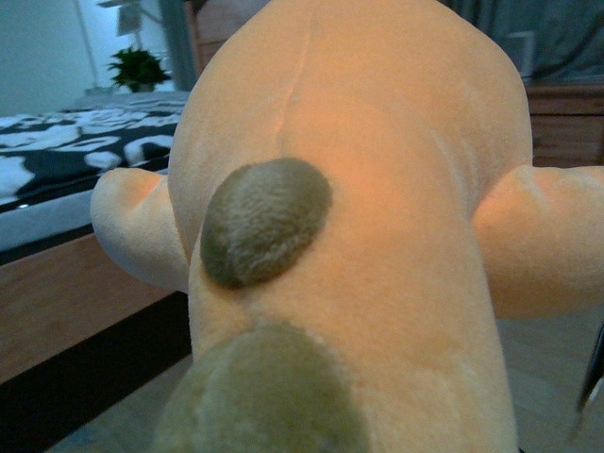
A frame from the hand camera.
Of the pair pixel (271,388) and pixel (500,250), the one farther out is pixel (500,250).
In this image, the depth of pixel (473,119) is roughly 9.8 cm.
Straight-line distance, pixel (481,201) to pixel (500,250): 1.4 cm.
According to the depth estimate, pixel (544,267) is 9.4 cm from the camera.
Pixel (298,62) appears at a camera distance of 9.3 cm.
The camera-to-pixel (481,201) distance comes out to 10.0 cm.
